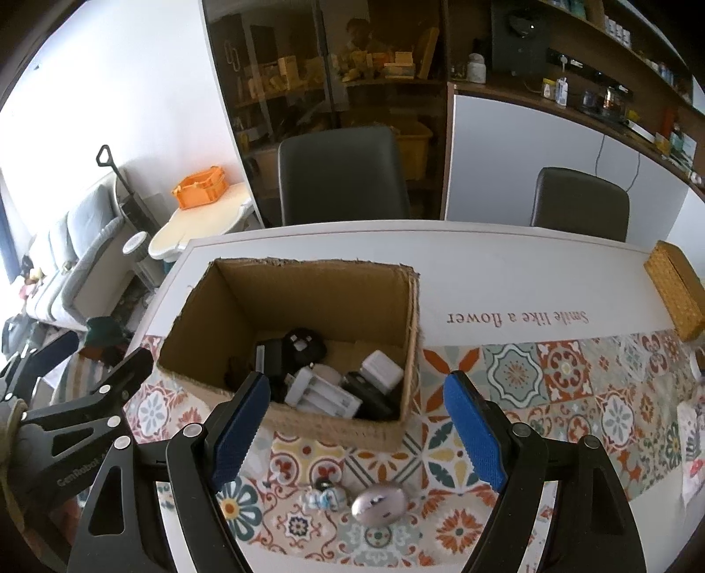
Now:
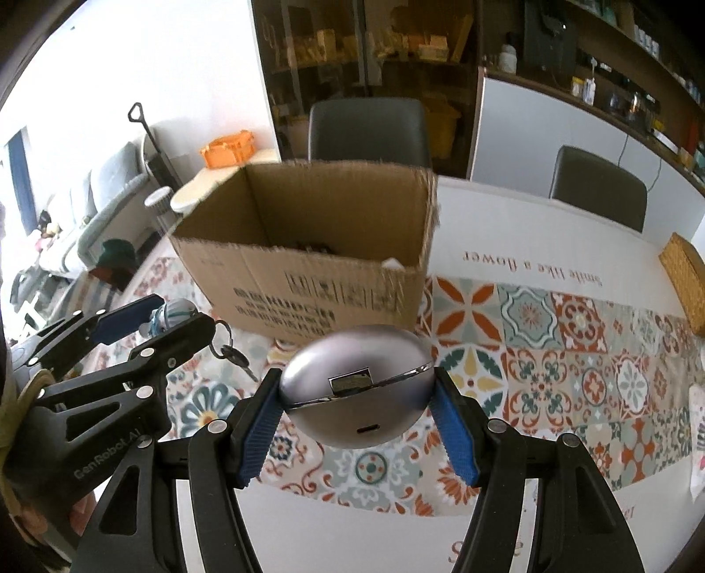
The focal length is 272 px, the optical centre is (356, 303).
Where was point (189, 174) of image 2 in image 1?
[164, 213]
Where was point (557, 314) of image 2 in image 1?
[543, 366]
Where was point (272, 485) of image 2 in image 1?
[296, 556]
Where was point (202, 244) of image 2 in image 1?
[193, 384]
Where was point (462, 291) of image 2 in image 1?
[448, 361]
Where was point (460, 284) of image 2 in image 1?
[446, 353]
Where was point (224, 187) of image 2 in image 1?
[199, 290]
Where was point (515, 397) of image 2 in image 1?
hidden
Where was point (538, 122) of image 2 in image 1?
[513, 134]
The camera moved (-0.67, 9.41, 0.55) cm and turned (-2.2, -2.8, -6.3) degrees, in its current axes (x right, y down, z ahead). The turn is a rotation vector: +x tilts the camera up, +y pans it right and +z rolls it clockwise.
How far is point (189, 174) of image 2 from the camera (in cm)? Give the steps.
In image 1: (164, 213)
Lens distortion: too large to triangulate
Depth ≈ 158.1 cm
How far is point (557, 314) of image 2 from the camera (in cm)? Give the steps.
In image 1: (543, 366)
Lens distortion: too large to triangulate
Depth ≈ 30.4 cm
